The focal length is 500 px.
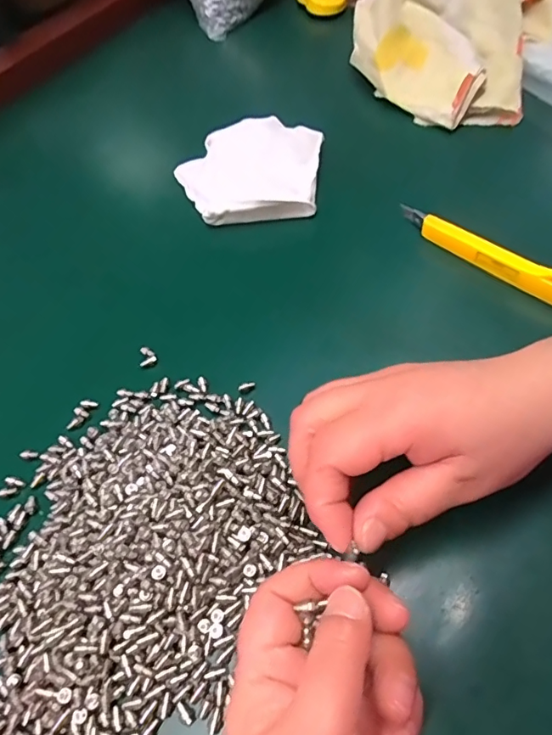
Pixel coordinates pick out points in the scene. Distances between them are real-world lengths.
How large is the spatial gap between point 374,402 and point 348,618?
0.083 meters

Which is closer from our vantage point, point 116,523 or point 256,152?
point 116,523

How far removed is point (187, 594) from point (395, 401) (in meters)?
0.133

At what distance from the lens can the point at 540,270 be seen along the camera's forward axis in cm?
30.5

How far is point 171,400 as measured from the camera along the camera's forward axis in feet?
0.997

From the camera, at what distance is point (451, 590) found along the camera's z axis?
0.227 m

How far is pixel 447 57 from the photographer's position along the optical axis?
0.425 meters

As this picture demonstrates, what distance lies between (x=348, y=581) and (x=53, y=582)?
0.145 m

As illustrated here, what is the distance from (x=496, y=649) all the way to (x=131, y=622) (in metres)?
0.165

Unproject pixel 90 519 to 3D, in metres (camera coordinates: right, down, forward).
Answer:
(-0.094, 0.079, 0.260)

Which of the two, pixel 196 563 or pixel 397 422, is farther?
pixel 196 563

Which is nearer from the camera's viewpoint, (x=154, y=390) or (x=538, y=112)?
(x=154, y=390)

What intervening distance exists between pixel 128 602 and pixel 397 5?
20.20 inches

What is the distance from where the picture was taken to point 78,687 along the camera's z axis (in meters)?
0.221

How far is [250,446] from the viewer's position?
27.9 centimetres

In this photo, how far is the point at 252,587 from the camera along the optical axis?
0.237 metres

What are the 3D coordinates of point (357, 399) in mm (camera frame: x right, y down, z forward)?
(35, 14, 211)

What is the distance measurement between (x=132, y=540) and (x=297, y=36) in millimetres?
555

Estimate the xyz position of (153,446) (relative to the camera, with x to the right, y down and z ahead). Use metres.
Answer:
(-0.068, 0.045, 0.283)

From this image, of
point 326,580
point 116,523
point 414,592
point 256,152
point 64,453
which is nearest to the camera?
point 326,580

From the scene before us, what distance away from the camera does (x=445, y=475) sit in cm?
19.8

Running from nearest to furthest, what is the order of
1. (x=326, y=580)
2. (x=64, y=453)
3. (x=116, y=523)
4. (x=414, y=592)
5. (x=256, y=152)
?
(x=326, y=580) → (x=414, y=592) → (x=116, y=523) → (x=64, y=453) → (x=256, y=152)

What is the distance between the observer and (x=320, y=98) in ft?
1.709
